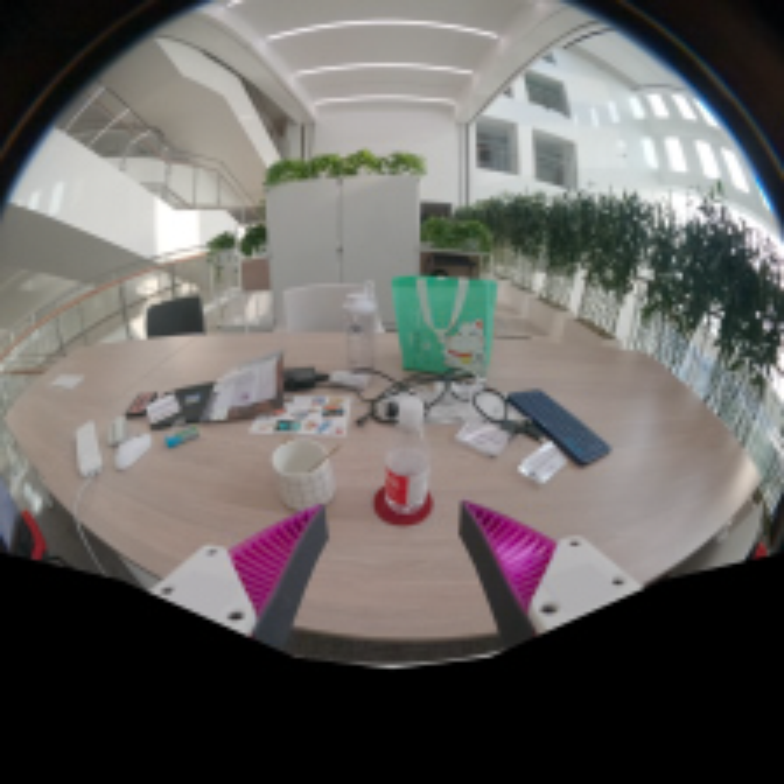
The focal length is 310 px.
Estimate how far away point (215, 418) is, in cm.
58.9
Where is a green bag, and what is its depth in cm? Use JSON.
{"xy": [442, 323], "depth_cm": 73.7}
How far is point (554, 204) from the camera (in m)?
2.742
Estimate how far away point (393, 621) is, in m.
0.272
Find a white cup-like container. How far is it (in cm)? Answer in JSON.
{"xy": [299, 484], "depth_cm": 38.7}
